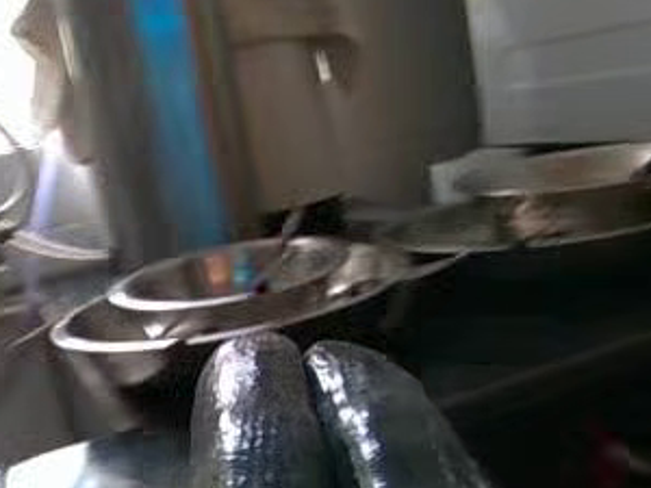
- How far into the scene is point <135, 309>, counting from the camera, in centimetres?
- 41.6cm
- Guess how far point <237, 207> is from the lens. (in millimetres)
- 614mm
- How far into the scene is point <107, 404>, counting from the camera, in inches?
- 16.5in
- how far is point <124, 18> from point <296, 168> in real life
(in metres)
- 0.215m
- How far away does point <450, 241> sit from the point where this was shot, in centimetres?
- 53.9cm
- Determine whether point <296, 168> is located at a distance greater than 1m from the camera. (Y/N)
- N
